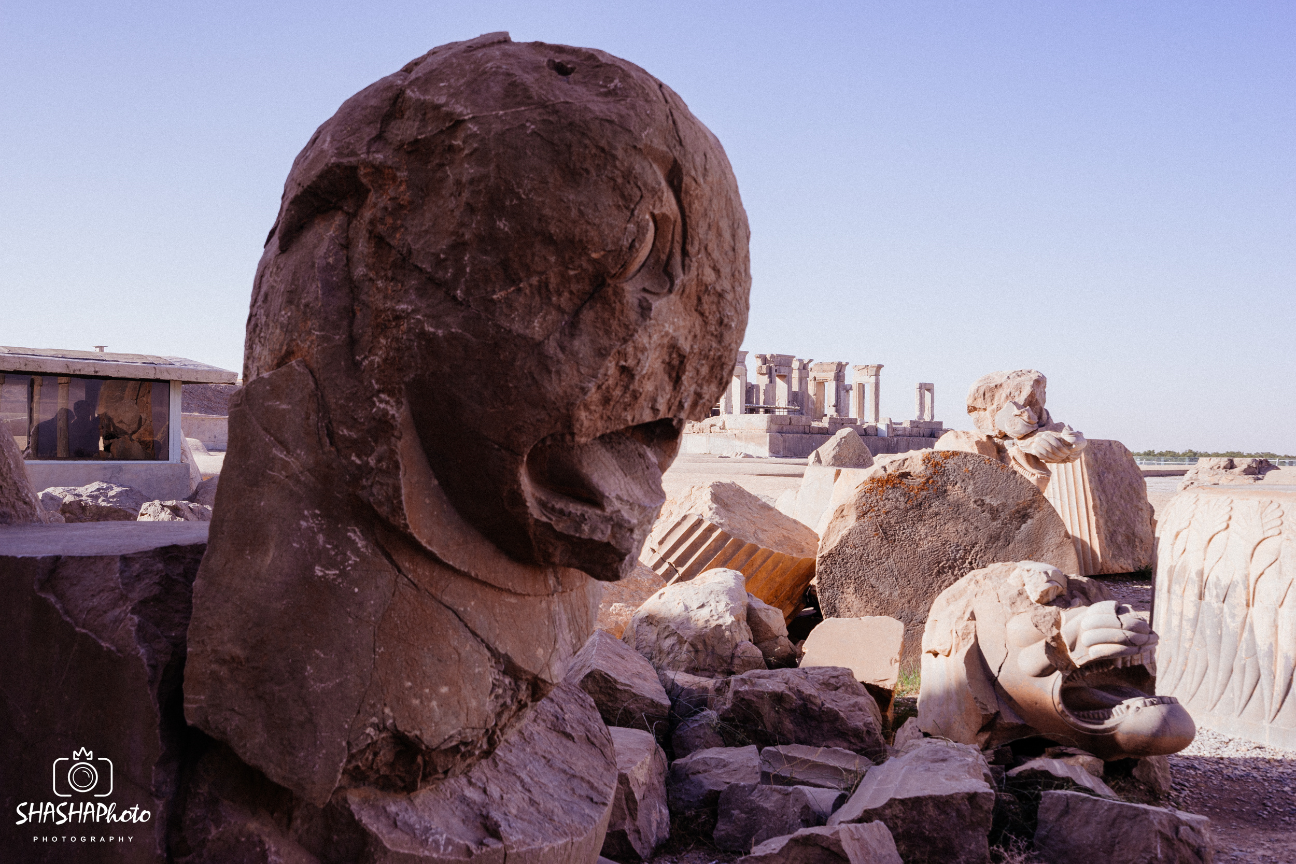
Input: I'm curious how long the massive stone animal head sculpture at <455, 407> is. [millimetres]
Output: About 2176 millimetres.
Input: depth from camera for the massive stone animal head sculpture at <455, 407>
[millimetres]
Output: About 3139 millimetres.
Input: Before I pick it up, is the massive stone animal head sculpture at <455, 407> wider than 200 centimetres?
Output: No.
